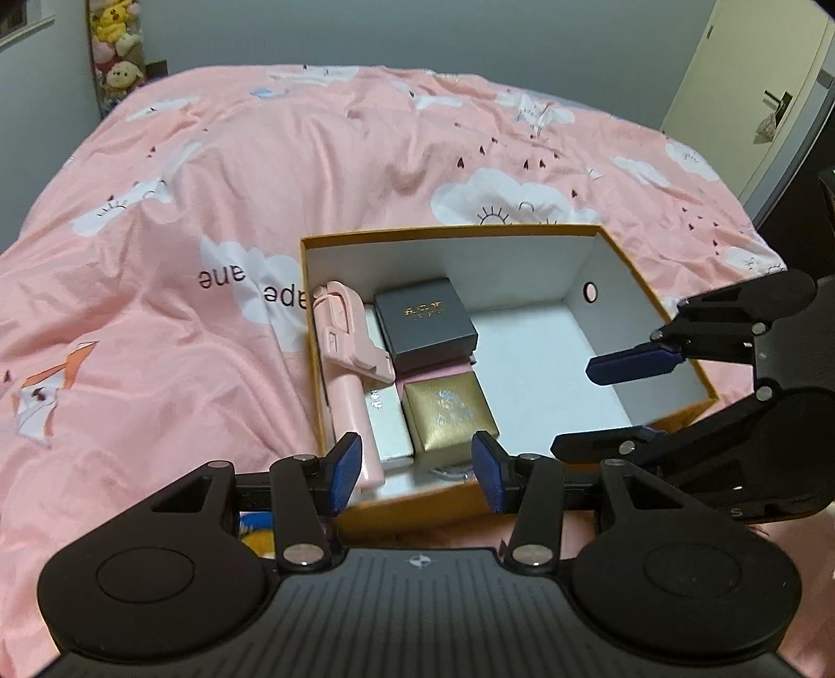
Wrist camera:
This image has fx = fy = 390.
point-to-point distance the white box at <389, 423>–the gold box at <448, 411> (inches):
1.9
nearer item, the gold box at <448, 411> vs the pink cloud-print bed cover:
gold box
distance from the pink cloud-print bed cover at <260, 156> to the orange-rimmed cardboard box at <448, 232> (inches):
9.5
the dark gift box at <426, 324> measured width (inches):
3.0
the dark gift box at <426, 324>–the pink selfie stick at <342, 355> distance (inches):
3.4
gripper opening for the gold box at <448, 411> (inches):
2.4
